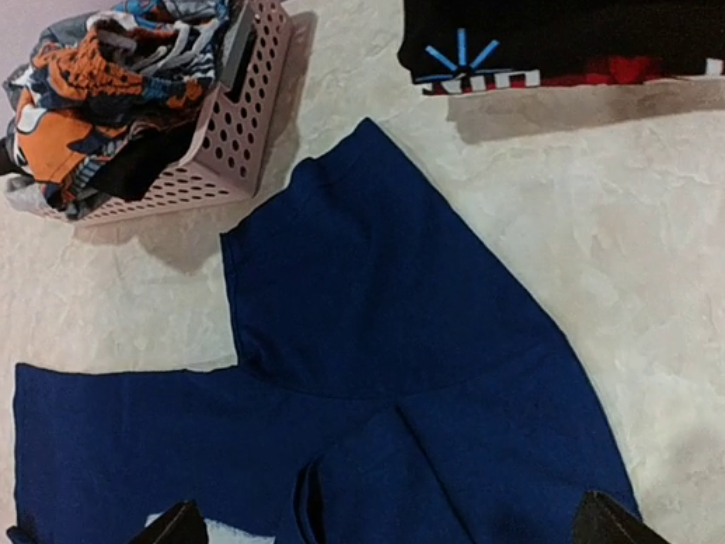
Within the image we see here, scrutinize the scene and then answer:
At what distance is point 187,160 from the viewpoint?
0.294 meters

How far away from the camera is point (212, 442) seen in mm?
323

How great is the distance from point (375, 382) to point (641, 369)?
154 millimetres

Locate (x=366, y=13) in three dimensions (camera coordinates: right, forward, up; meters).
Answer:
(0.002, 0.381, 0.228)

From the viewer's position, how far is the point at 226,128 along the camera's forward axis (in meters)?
0.332

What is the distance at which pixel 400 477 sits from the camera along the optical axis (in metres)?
0.255

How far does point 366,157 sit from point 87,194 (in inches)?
7.84

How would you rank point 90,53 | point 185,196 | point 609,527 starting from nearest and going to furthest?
point 609,527, point 90,53, point 185,196

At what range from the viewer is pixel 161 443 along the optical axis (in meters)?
0.344

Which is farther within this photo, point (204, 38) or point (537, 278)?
point (204, 38)

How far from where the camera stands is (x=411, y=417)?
0.263m

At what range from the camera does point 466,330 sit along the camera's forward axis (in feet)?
0.875

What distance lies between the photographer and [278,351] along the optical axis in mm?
319

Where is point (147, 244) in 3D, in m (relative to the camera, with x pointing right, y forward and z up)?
(-0.201, 0.418, 0.026)

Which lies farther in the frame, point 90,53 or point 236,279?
point 236,279

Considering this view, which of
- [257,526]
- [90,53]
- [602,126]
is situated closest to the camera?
[90,53]

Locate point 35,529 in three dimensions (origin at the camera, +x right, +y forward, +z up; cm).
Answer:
(-37.5, 40.0, -28.6)

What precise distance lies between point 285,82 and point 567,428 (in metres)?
0.349

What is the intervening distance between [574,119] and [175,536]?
30.1 centimetres

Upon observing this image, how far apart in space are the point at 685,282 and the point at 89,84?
1.194ft

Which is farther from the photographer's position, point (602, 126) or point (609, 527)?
point (602, 126)

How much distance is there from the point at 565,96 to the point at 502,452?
0.742 feet

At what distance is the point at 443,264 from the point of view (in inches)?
11.19
